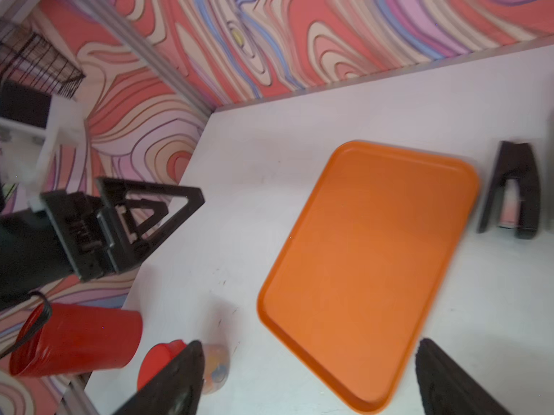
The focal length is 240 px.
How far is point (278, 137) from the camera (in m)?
0.541
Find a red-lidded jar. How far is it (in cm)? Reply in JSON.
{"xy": [218, 367], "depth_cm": 36.7}
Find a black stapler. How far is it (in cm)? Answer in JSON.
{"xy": [513, 191], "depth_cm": 26.4}
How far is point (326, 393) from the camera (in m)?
0.300
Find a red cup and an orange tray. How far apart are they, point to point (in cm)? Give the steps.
Red cup: pixel (76, 338), depth ~ 42.4 cm
Orange tray: pixel (364, 268), depth ~ 33.3 cm
Difference in the image plane ~ 50.4 cm
Depth difference = 42.4 - 33.3 = 9.1 cm
Distance = sqrt(difference in the image plane**2 + depth difference**2) = sqrt(50.4**2 + 9.1**2) = 51.2 cm
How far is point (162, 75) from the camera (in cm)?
66.8
